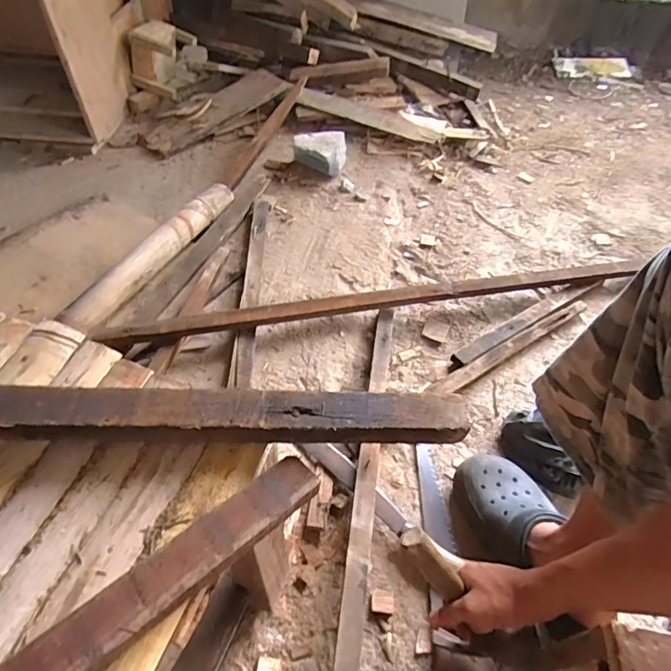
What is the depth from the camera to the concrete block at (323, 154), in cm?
120.7
